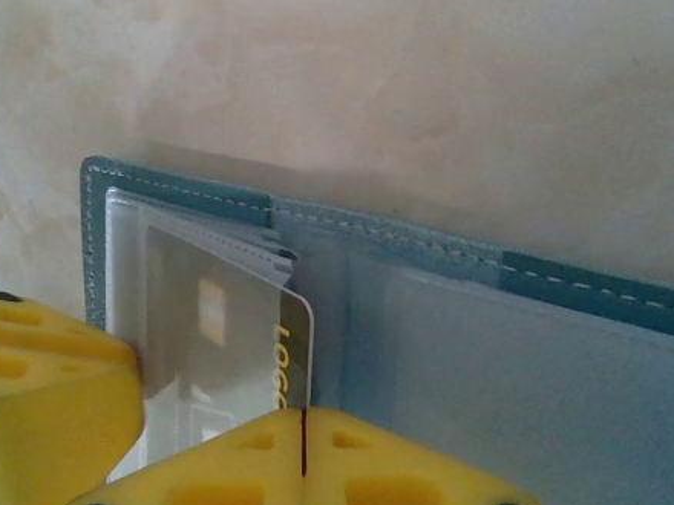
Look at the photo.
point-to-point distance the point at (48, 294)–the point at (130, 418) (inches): 2.5
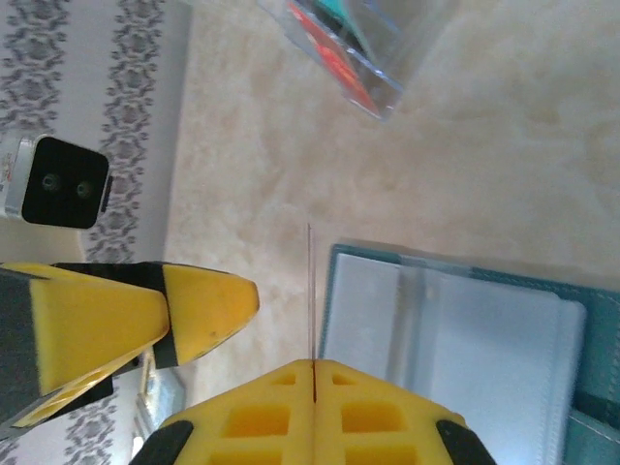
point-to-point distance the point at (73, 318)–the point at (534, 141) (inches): 7.2
